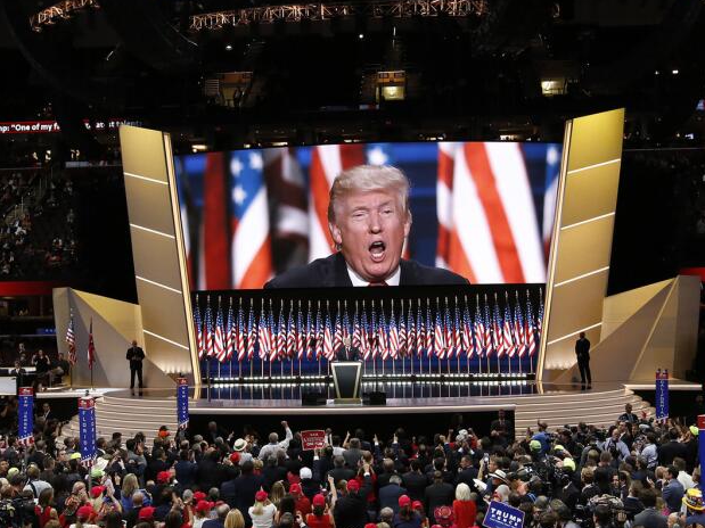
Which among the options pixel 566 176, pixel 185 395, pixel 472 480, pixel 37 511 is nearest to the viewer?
pixel 37 511

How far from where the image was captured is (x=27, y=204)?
1661 inches

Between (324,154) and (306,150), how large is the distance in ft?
1.81

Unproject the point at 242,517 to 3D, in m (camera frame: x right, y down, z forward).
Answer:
(-1.05, 2.41, 9.95)

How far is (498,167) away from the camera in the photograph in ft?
106

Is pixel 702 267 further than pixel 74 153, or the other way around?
pixel 74 153

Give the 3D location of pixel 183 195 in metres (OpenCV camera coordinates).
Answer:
(-5.31, -2.17, 33.14)

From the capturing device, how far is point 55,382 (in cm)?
3167

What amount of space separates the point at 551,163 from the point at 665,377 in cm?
1011

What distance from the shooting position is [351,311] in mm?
32613

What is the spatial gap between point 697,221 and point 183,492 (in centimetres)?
2801

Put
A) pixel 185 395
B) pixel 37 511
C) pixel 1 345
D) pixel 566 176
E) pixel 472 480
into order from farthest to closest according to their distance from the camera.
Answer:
pixel 1 345 > pixel 566 176 > pixel 185 395 > pixel 472 480 > pixel 37 511

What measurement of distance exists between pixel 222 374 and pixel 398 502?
21650mm

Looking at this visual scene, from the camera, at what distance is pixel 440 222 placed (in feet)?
106

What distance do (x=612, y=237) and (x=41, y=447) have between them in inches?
813

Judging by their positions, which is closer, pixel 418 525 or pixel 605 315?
pixel 418 525

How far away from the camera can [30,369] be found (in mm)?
32423

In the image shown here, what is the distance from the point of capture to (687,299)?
32.3 metres

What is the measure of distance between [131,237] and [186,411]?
12.8 meters

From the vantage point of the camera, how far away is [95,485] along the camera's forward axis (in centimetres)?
1277

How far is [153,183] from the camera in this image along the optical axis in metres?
32.8

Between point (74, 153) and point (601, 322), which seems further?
point (74, 153)

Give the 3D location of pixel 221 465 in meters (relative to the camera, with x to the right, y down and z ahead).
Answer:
(-1.78, 2.74, 14.21)
